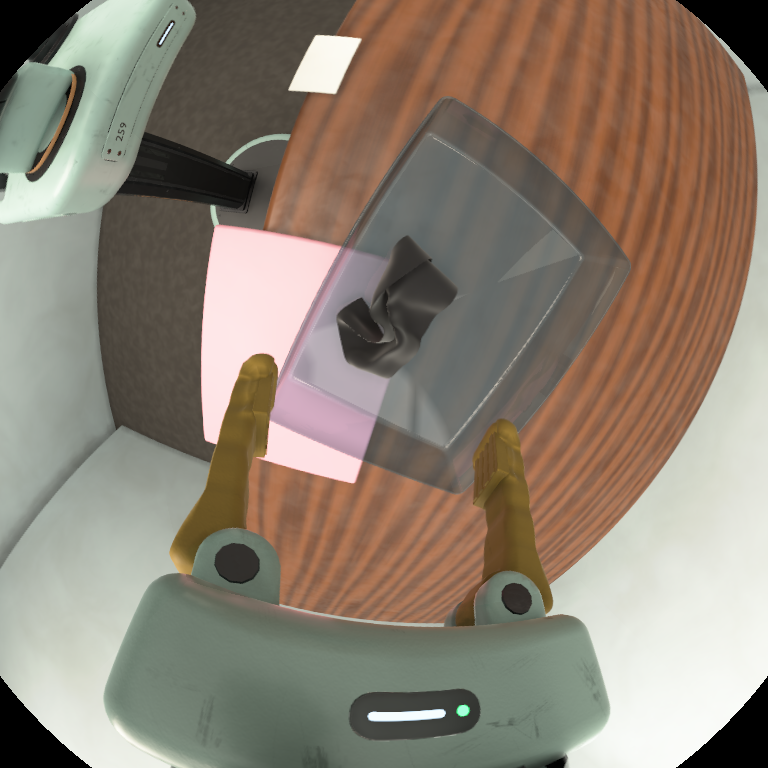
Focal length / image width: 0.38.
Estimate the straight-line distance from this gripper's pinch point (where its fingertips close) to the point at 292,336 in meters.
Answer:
0.24

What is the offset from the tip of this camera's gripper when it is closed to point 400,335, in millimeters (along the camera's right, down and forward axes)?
(18, -65, 169)

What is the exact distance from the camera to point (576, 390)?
1.233 feet

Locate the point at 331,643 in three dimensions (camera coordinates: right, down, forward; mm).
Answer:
(-7, 37, 29)

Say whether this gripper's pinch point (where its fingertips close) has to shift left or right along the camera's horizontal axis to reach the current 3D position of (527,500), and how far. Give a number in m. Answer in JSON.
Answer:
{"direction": "right", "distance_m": 0.053}

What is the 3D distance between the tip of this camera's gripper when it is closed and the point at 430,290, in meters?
0.20

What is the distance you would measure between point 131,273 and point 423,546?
159.9cm

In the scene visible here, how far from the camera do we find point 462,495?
1.529 ft

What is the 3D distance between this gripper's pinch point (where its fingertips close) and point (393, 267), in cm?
18.7

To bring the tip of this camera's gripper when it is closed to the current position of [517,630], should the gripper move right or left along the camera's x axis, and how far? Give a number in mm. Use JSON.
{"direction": "right", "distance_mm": 25}

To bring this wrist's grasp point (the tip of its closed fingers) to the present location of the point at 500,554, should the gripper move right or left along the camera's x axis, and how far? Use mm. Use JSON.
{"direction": "right", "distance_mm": 36}

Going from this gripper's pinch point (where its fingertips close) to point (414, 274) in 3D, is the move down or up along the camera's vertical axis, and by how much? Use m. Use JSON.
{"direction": "up", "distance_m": 0.124}

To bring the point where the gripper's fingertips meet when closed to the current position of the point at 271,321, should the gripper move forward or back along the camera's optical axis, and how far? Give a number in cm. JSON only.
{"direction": "forward", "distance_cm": 19.0}

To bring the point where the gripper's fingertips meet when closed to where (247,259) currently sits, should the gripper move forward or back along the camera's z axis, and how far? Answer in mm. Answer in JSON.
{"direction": "forward", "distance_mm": 156}

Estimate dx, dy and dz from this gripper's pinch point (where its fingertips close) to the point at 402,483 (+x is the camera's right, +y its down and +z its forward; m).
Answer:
(0.030, 0.147, 0.316)

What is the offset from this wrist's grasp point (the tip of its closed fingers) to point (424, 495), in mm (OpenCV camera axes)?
(69, 175, 329)

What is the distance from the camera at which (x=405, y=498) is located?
467 mm

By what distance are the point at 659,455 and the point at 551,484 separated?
0.34m

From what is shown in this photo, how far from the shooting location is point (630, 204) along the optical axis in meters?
0.25

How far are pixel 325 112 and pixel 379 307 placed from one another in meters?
0.25
